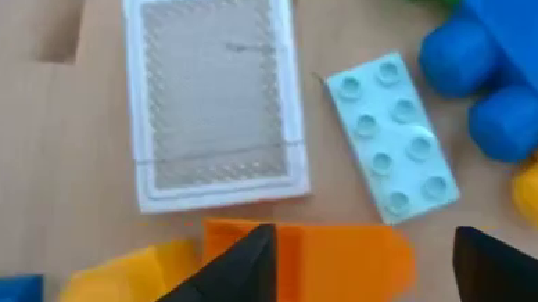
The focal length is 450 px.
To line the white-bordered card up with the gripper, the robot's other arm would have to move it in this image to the right.
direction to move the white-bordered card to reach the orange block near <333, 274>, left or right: right
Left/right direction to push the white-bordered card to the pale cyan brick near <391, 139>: right.
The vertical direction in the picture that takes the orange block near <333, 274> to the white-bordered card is up.
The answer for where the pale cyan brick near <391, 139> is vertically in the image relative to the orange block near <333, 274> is up.
